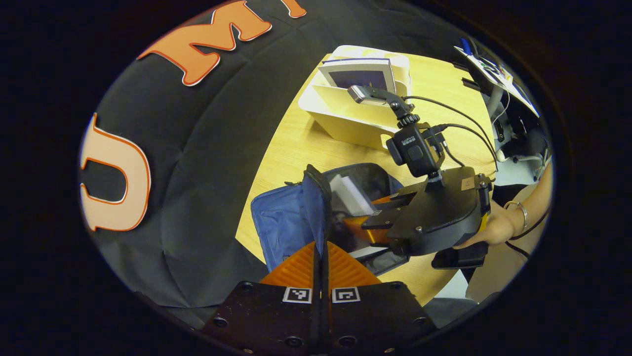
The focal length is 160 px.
**How much extra depth does the point at column 183, row 214 have over the point at column 321, row 265? A rough figure will do.**
22 centimetres

**Please compute the straight-line distance between the point at column 203, row 263 and the point at column 267, row 80. A rough figure will do.**
77 centimetres

**Which of these is closer to the viewer: the point at column 251, row 195 or the point at column 267, row 80?**
the point at column 267, row 80

**How far are the point at column 251, row 195 and the point at column 183, row 214 from each other? A rough figure will do.**
29 centimetres

**What's the distance to the point at column 203, row 263 from the camera position? A rough figure will do.**
38 centimetres

**is the point at column 274, row 183 further away than 100 centimetres from cam
(yes/no)**
no

**Length of the straight line joining the point at column 274, row 183 and the point at column 244, row 203? A rough figure will do.**
17 centimetres

